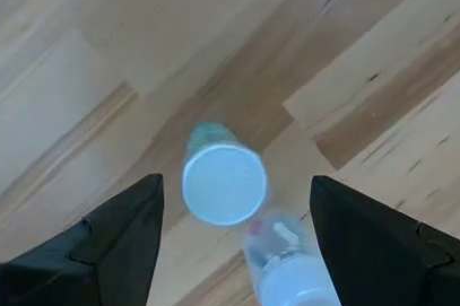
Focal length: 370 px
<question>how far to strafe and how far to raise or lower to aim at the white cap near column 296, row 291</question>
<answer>Right: 19 mm, down: 39 mm.</answer>
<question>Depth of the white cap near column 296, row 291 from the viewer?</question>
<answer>124 mm.</answer>
